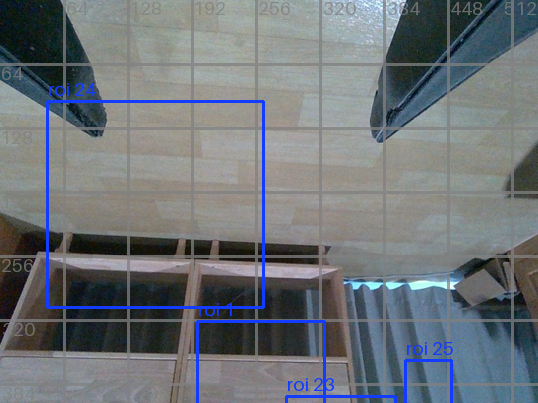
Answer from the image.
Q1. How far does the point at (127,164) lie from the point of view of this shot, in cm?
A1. 95.5

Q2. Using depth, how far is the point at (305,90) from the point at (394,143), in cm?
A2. 29.8

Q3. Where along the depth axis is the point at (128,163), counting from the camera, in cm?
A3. 95.4

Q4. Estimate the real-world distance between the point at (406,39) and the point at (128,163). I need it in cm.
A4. 97.7

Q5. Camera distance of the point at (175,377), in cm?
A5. 111.1

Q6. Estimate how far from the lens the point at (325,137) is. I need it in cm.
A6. 85.1

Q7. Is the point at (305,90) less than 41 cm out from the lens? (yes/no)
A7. no

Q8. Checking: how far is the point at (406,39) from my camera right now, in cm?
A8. 8.2

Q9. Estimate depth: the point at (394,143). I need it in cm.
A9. 86.7

